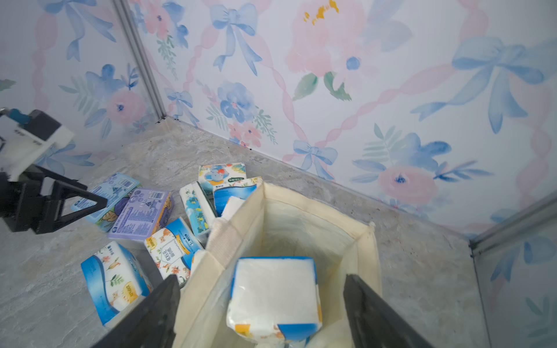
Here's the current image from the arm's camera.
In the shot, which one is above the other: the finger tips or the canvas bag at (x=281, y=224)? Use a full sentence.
In the shot, the canvas bag at (x=281, y=224) is above the finger tips.
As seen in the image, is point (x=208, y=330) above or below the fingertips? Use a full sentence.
Point (x=208, y=330) appears below the fingertips in the image.
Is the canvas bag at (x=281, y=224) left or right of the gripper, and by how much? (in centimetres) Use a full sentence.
To line the gripper up with the canvas bag at (x=281, y=224), it needs to move 2.1 cm right.
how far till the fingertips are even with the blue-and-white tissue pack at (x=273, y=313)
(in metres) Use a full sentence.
The blue-and-white tissue pack at (x=273, y=313) lies ahead of the gripper tips, along the gripper axis, by 0.048 m.
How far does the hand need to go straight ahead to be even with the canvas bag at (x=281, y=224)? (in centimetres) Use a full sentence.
The remaining forward travel before the fingers are even with the canvas bag at (x=281, y=224) is 17.0 cm.
